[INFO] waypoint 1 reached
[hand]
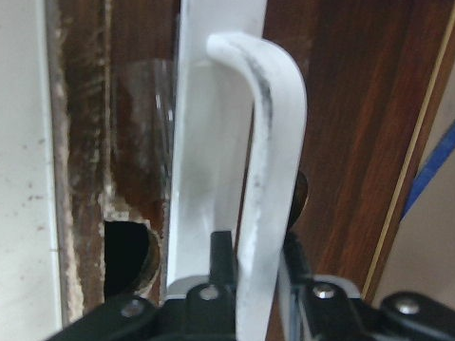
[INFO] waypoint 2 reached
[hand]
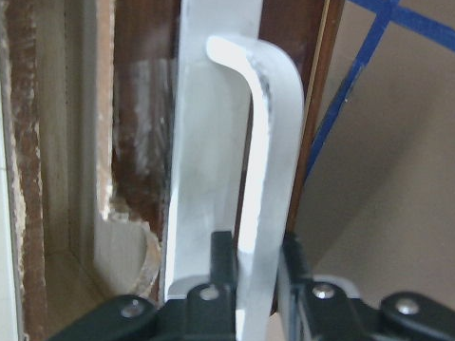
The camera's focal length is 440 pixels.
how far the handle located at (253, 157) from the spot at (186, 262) Around 2.2 inches.
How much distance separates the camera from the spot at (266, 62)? Around 4.5 inches.
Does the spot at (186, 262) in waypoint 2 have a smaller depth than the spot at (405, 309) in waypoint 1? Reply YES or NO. NO.
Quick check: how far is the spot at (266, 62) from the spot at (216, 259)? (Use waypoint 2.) Around 2.3 inches.
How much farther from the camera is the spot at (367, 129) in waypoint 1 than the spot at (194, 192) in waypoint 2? 2.5 inches.
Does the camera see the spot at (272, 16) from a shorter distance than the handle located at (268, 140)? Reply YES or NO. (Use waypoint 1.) NO.
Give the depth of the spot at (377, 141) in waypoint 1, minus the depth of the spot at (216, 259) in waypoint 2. 3.5 inches.
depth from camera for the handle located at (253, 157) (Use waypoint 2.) Around 4.9 inches.
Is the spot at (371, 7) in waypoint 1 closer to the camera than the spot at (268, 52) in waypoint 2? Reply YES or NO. NO.
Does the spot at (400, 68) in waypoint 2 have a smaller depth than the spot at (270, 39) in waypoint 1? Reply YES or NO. NO.
